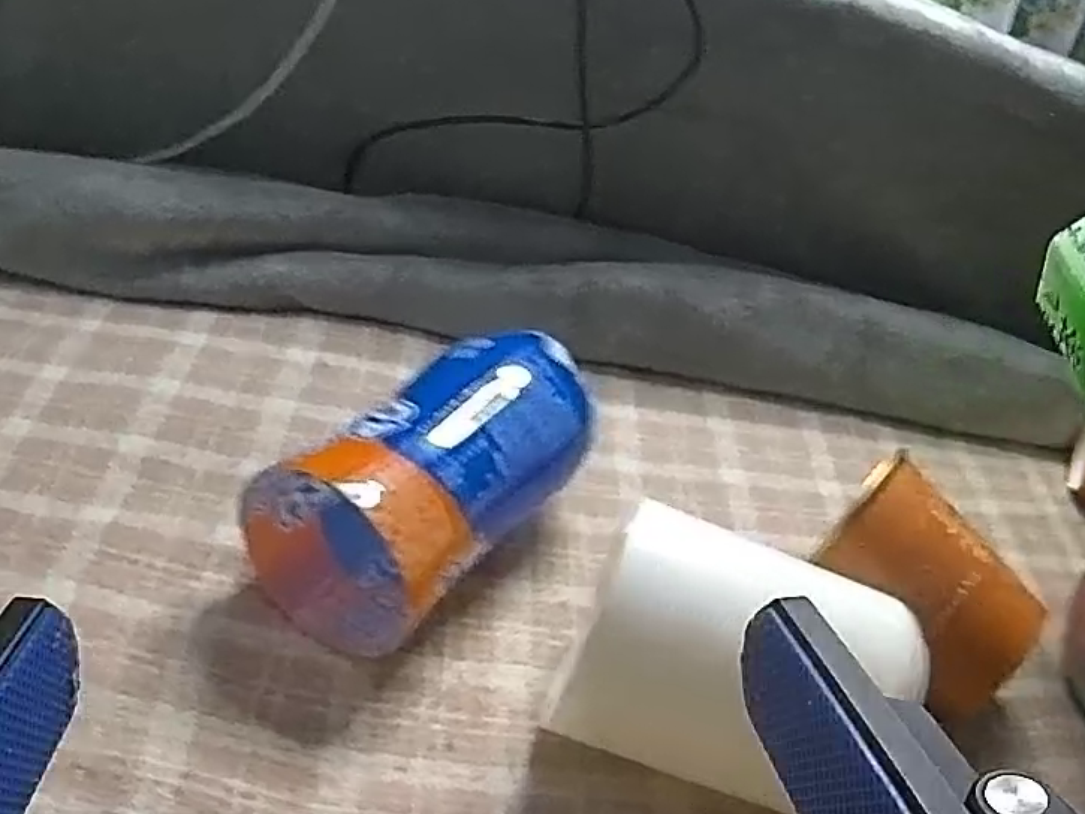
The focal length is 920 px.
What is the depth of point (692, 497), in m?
0.362
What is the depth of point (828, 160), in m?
0.411
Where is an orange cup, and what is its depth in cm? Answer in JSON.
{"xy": [939, 588], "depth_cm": 25.7}
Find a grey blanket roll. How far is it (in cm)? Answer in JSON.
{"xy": [430, 259], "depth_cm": 42.2}
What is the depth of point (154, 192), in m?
0.406
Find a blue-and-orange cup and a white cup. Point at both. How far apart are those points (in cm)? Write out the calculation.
Blue-and-orange cup: pixel (415, 513), depth ≈ 24.9 cm
White cup: pixel (714, 663), depth ≈ 21.3 cm
Offset in the image plane ≈ 8.2 cm
Depth offset = 24.9 - 21.3 = 3.6 cm
Distance = √(offset in the image plane² + depth offset²) = √(8.2² + 3.6²) = 9.0 cm
